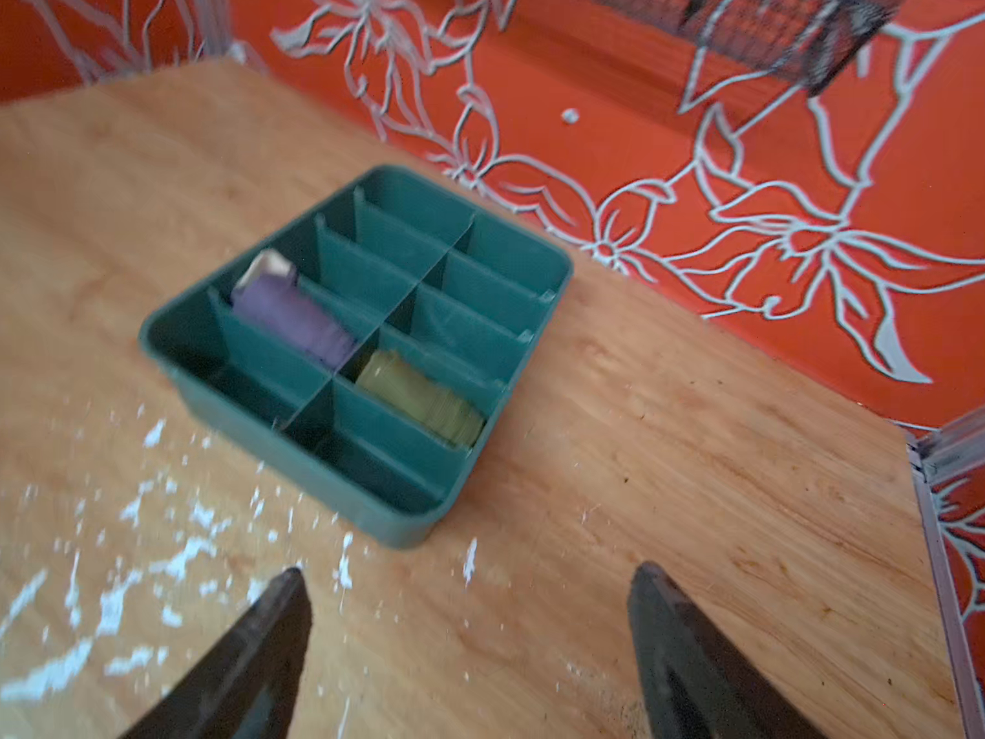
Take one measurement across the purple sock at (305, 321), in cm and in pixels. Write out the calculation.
Physical size ~ 10.5 cm
Edge pixels: (244, 274), (351, 356)
Size in the image = sqrt((351 - 244)**2 + (356 - 274)**2) = 135 px
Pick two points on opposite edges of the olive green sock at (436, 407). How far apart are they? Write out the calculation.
Physical size ~ 10.4 cm
Edge pixels: (366, 362), (480, 435)
Size in the image = sqrt((480 - 366)**2 + (435 - 362)**2) = 135 px
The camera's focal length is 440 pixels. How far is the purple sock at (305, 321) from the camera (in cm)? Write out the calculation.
Depth = focal length * physical size / size in the image = 440 * 10.5 / 135 = 34.2 cm
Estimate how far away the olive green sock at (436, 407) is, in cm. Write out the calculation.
Depth = focal length * physical size / size in the image = 440 * 10.4 / 135 = 33.9 cm
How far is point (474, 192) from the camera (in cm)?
63.7
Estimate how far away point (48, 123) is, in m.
0.523
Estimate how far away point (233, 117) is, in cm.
61.6
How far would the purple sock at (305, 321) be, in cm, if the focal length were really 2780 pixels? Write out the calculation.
Depth = focal length * physical size / size in the image = 2780 * 10.5 / 135 = 216.2 cm
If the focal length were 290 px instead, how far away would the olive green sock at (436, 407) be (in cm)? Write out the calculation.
Depth = focal length * physical size / size in the image = 290 * 10.4 / 135 = 22.3 cm
